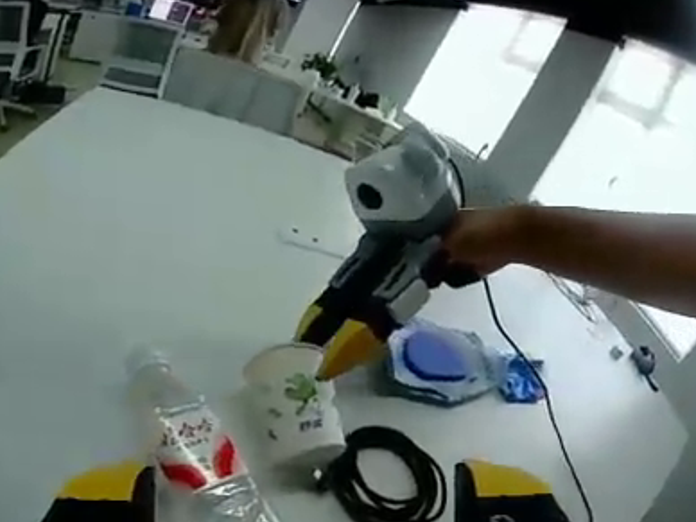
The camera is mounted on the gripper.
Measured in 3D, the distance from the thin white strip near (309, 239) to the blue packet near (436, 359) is ten inches.
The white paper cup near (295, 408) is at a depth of ten inches.
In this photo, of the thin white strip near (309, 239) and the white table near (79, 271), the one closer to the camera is the white table.
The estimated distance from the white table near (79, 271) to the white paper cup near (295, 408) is ten inches.
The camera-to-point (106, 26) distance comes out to one hundred thirty-nine inches.
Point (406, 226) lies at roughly eleven inches from the camera.
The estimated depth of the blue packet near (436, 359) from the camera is eighteen inches.
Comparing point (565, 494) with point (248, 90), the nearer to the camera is point (565, 494).
